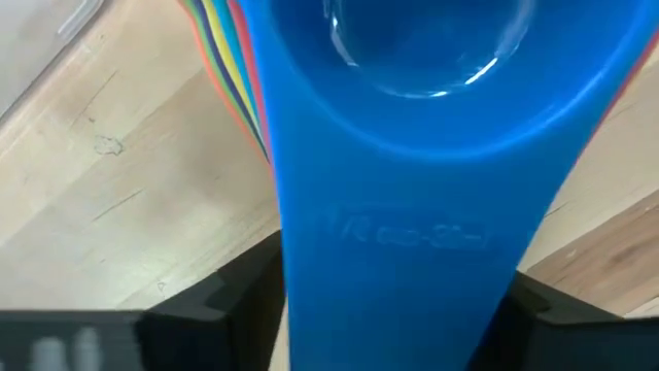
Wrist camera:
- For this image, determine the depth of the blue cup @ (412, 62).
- 5.6 centimeters
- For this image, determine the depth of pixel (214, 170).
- 12.1 centimeters
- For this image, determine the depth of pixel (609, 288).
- 13.6 centimeters
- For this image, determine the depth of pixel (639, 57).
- 4.2 centimeters
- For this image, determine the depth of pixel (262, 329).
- 7.7 centimeters
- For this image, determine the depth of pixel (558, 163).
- 4.5 centimeters
